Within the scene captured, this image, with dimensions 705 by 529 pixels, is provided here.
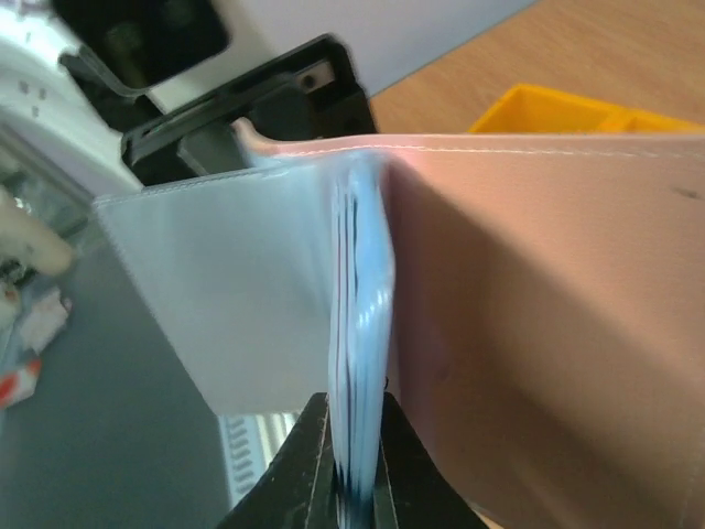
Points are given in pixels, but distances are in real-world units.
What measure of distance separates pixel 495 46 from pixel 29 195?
0.984 m

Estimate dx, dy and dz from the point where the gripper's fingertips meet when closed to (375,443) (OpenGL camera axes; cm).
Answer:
(0.4, 0.4, 2.5)

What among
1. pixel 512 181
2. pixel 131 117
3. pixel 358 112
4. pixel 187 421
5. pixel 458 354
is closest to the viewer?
pixel 512 181

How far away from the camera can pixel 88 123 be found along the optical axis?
1.299ft

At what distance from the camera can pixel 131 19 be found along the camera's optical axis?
0.407ft

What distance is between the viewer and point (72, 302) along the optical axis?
68.8cm

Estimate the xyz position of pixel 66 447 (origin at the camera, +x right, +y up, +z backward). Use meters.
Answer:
(-0.345, -0.228, -0.523)

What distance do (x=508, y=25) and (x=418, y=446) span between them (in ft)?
2.491

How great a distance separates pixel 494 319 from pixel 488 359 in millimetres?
12

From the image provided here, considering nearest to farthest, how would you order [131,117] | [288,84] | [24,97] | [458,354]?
[458,354]
[288,84]
[131,117]
[24,97]

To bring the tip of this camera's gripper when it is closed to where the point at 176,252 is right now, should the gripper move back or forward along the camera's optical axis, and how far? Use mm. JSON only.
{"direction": "forward", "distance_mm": 26}

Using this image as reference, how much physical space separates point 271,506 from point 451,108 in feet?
2.055

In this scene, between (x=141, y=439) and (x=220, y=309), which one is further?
(x=141, y=439)

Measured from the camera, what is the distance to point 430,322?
0.355 feet

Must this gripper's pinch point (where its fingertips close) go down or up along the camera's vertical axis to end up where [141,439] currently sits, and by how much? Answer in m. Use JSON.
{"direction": "down", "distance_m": 0.169}

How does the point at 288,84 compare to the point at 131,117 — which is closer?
the point at 288,84

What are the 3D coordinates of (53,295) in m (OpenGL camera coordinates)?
(-0.485, -0.057, -0.702)

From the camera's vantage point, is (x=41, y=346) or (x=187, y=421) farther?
(x=41, y=346)

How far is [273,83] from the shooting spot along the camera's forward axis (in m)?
0.164

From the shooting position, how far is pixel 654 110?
475mm

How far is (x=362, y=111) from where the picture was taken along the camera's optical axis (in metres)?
0.189

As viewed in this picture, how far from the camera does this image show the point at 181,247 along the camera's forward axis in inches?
4.74

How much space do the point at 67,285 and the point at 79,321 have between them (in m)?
0.102

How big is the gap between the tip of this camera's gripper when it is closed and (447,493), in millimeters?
42

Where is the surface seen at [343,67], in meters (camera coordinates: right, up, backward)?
(-0.003, 0.078, -0.175)

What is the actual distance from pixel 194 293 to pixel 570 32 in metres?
0.684

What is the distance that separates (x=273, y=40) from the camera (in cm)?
66.2
